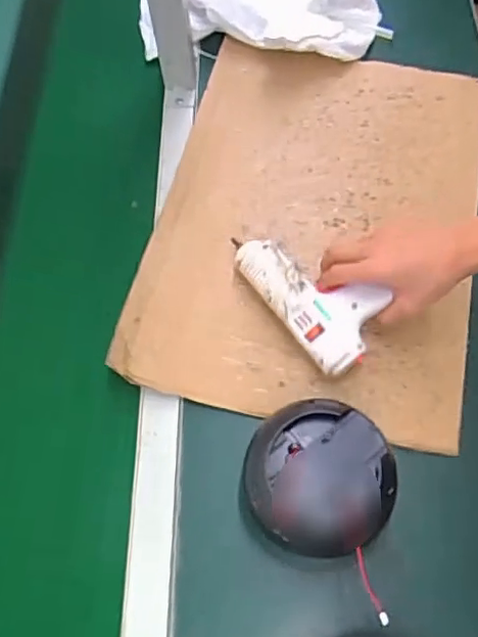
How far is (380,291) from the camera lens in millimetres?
596

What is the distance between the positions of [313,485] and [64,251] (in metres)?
0.69

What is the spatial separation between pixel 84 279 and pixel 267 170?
487 millimetres

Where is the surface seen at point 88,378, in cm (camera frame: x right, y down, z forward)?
(-28.3, 10.9, 117.6)

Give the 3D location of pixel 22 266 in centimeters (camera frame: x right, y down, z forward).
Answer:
(-36.5, -9.2, 105.0)

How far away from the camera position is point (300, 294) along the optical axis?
62.3cm

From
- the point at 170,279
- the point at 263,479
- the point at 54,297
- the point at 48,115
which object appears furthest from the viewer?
the point at 54,297

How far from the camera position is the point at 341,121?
29.67 inches

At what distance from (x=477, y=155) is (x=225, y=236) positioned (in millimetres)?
327

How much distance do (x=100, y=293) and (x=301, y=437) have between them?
67.2 centimetres

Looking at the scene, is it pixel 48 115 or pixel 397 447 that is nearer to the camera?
pixel 397 447

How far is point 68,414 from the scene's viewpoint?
1.17 metres

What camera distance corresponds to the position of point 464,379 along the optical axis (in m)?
0.63

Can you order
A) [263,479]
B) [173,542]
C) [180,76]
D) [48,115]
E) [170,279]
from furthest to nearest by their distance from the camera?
[48,115] > [180,76] > [170,279] > [173,542] > [263,479]

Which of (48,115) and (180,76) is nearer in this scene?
(180,76)

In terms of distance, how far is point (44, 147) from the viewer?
36.50 inches

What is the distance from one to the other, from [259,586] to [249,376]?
0.19 metres

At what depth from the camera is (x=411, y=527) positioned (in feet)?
1.87

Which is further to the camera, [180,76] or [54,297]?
[54,297]

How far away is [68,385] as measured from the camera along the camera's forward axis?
1.17 meters

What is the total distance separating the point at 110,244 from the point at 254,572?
0.66m

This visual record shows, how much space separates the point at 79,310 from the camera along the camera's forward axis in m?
1.12

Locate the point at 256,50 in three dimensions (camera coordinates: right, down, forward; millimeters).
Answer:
(24, -359, 788)
